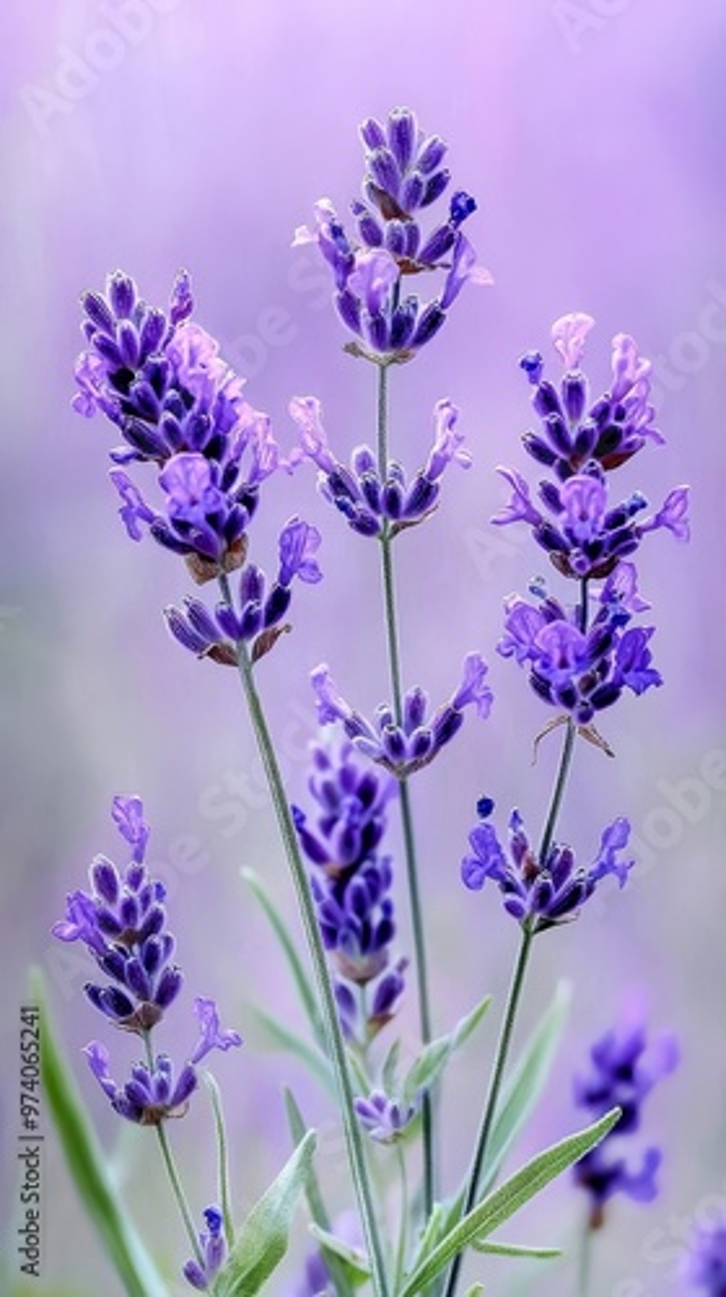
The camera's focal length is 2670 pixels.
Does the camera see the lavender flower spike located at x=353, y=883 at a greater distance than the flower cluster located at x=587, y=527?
Yes.
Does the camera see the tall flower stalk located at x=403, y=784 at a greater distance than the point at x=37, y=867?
No.
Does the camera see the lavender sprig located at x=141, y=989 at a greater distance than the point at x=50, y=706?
No.
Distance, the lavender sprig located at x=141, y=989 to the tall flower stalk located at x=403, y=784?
4.1 centimeters.
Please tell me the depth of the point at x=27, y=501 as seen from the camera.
49.4 centimeters.
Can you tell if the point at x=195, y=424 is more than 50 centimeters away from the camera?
No.
